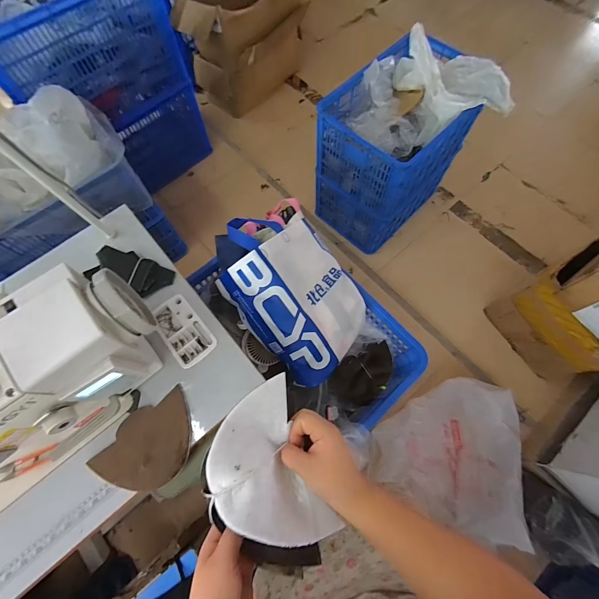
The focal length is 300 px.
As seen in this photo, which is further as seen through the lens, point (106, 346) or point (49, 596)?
point (49, 596)

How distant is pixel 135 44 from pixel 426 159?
121.4cm

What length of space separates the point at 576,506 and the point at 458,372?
0.544 metres

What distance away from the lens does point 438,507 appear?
105.8 cm

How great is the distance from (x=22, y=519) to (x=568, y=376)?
1.636 meters

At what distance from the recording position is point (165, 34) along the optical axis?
49.08 inches

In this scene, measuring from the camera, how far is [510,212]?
1.504 meters

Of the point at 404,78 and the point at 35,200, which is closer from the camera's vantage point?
the point at 35,200

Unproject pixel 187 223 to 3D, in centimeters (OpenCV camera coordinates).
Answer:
(-57.2, -38.8, 151.9)

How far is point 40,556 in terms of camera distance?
1.551 ft

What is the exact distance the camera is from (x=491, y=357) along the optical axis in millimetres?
1461

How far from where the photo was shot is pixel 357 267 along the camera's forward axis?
147.0 centimetres

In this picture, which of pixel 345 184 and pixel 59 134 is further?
pixel 345 184

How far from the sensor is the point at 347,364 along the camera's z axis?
84.1 centimetres

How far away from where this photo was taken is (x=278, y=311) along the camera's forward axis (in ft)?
2.142

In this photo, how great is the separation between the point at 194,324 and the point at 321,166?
0.946 meters

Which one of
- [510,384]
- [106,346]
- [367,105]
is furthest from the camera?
[510,384]

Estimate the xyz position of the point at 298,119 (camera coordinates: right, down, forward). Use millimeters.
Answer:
(-4, -1164, 1928)

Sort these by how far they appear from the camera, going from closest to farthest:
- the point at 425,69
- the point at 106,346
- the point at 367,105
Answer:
the point at 106,346 → the point at 425,69 → the point at 367,105

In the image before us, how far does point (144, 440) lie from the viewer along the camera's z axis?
1.710 feet

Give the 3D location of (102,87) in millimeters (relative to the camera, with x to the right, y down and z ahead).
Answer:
(-782, -841, 1180)

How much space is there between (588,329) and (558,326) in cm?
13.4

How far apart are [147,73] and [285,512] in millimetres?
1661
